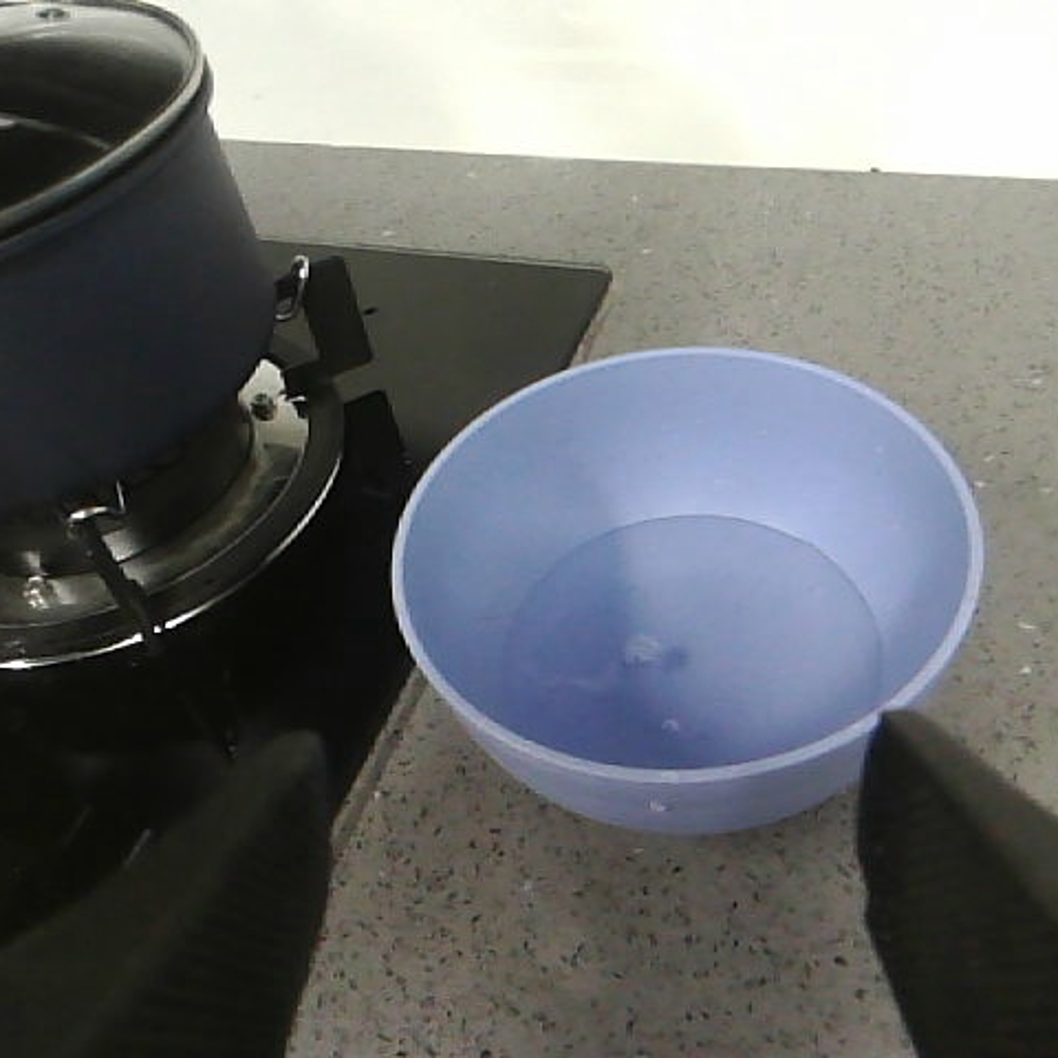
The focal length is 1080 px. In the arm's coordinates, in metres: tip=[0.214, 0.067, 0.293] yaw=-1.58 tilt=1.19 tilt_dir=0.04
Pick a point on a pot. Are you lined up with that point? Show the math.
Pot: at (78, 285)
Spot straight below the gripper: below the image
Error right in the image ≈ -0.137 m
Error up in the image ≈ 0.185 m
Image right, in the arm's axes = (cos(yaw), sin(yaw)) = (cos(-1.58), sin(-1.58)) = (-0.009, -1.000)
Image up, in the arm's axes = (-sin(yaw), cos(yaw)) = (1.000, -0.009)
Move = error right × image right + error up × image up = -0.137 × (-0.009, -1.000) + 0.185 × (1.000, -0.009) = (0.186, 0.135) m
Goal = tip + move = (0.214, 0.067) + (0.186, 0.135) = (0.400, 0.202) m
Distance to move = √(0.186² + 0.135²) = 0.230 m
Lined up (within 0.02 m)? 0.230 ≥ 0.02, so no
